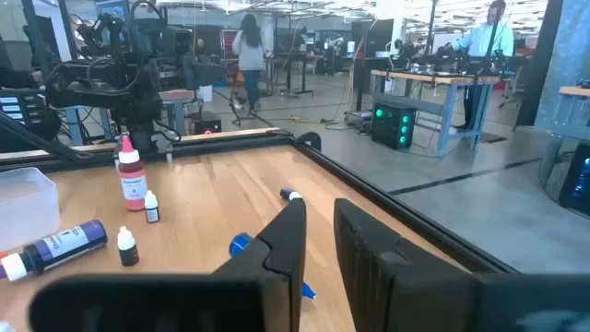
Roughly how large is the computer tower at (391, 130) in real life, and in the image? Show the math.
True size ≈ 47.3 cm
Opposite edges: (389, 146), (396, 104)
Size in the image = √((396 - 389)² + (146 - 104)²) = 43 px
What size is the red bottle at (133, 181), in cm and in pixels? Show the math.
True size ≈ 11.7 cm
Opposite edges: (124, 136), (139, 209)
Size in the image = √((139 - 124)² + (209 - 136)²) = 75 px
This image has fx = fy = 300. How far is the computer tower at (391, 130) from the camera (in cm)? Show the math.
Depth = focal length · true size / size in the image = 300 · 47.3 / 43 = 330.0 cm
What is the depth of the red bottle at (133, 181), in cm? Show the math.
Depth = focal length · true size / size in the image = 300 · 11.7 / 75 = 46.8 cm
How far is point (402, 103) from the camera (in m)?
3.390
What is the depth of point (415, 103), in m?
3.314
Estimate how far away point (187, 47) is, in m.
0.588
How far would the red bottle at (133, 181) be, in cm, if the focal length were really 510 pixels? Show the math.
Depth = focal length · true size / size in the image = 510 · 11.7 / 75 = 79.6 cm
